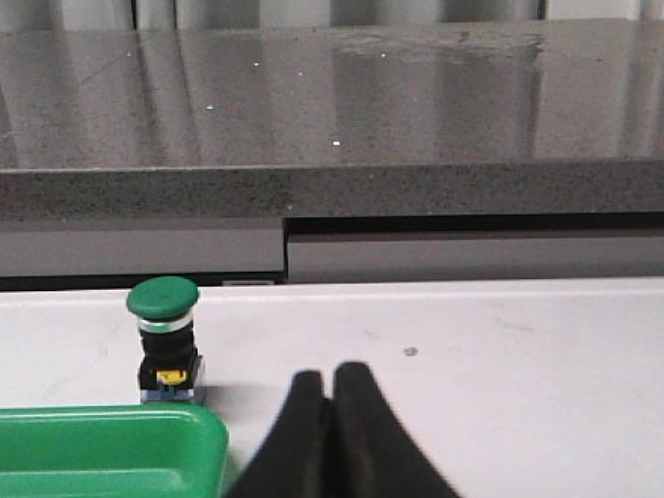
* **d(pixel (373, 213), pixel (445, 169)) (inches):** 2
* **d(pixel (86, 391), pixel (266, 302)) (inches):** 6
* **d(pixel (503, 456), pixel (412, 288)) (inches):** 7
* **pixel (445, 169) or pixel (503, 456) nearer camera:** pixel (503, 456)
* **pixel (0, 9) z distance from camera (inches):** 43
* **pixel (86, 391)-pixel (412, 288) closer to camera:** pixel (86, 391)
